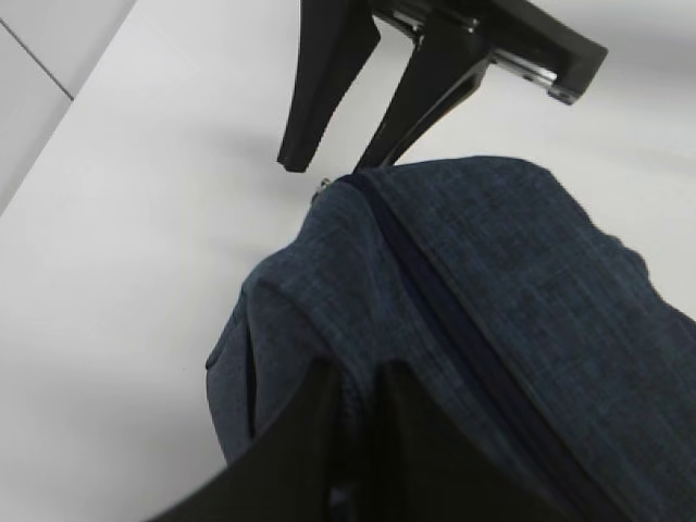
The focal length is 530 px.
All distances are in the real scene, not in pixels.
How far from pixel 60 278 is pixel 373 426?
1.063ft

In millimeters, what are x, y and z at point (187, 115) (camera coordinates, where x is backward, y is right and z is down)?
(-392, -117, -93)

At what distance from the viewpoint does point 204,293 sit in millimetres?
340

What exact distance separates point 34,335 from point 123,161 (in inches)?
5.17

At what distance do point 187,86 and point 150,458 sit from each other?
0.850 ft

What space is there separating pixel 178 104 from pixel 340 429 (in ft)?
1.14

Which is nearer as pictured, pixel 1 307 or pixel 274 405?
pixel 274 405

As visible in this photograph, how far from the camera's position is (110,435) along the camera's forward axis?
1.031 ft

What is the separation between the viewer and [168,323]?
13.25 inches

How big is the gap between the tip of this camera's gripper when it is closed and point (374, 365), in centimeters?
1.4

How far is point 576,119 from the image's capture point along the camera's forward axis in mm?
322

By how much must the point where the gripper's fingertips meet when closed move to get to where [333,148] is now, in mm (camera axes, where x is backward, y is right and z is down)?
(-221, -12, -96)

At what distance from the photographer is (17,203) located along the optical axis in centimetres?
38.6

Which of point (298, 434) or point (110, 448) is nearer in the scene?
point (298, 434)

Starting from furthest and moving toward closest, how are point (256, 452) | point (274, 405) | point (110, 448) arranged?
point (110, 448) > point (274, 405) > point (256, 452)

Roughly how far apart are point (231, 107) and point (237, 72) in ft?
0.10

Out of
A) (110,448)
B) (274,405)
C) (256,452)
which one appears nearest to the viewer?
(256,452)

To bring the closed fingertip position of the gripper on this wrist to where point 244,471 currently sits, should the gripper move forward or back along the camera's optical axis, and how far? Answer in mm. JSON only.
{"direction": "back", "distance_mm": 47}

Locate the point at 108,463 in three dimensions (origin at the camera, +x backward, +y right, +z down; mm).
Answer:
(-307, -136, 126)

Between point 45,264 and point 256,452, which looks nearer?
point 256,452

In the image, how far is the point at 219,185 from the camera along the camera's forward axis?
0.36 m

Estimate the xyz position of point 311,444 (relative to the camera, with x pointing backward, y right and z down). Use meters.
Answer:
(-0.081, -0.005, 0.030)

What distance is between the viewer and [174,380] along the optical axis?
1.053ft

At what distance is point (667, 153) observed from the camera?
1.005ft

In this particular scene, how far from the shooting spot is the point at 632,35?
1.147ft

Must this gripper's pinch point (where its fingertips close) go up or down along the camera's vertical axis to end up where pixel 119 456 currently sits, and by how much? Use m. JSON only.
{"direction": "down", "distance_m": 0.086}
